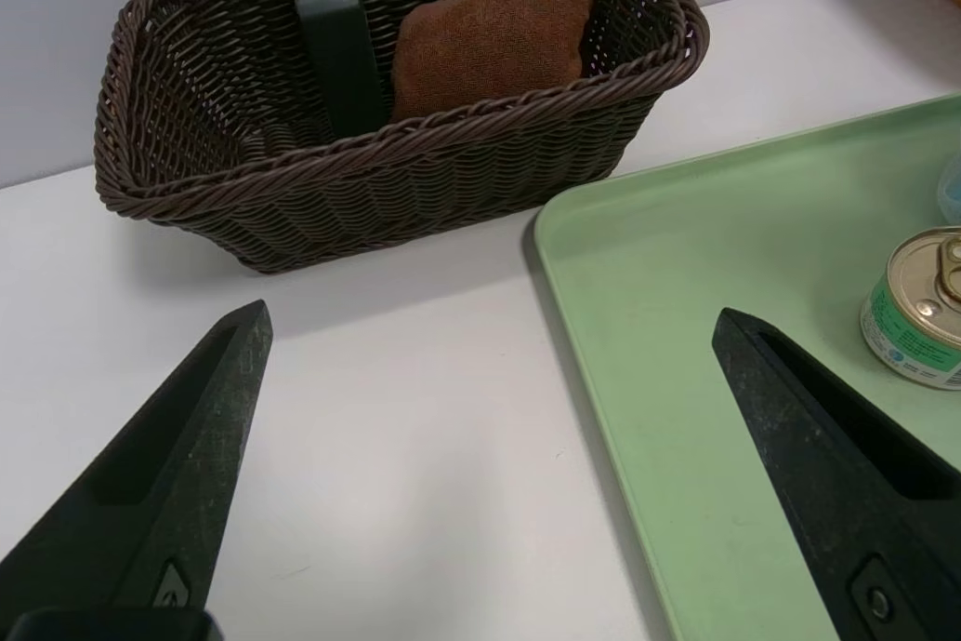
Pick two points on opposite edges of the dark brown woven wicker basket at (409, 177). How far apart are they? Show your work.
Real span ≈ 27.5 cm
Opposite edges: (95, 136), (633, 136)
Span in pixels = 633 - 95 = 538 px
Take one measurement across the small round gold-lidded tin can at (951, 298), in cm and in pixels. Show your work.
Real span ≈ 7.3 cm
Opposite edges: (951, 226), (951, 389)
Span in pixels = 389 - 226 = 163 px
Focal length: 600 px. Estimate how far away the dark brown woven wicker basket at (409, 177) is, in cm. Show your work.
Distance = focal length * real span / span in pixels = 600 * 27.5 / 538 = 30.7 cm
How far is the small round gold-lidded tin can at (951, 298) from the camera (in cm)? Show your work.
Distance = focal length * real span / span in pixels = 600 * 7.3 / 163 = 26.9 cm
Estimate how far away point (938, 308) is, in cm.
24.6
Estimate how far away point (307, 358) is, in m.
0.330
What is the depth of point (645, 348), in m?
0.298
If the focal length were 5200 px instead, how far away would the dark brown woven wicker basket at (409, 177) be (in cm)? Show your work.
Distance = focal length * real span / span in pixels = 5200 * 27.5 / 538 = 265.8 cm
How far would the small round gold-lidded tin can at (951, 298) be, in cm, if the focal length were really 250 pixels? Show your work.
Distance = focal length * real span / span in pixels = 250 * 7.3 / 163 = 11.2 cm
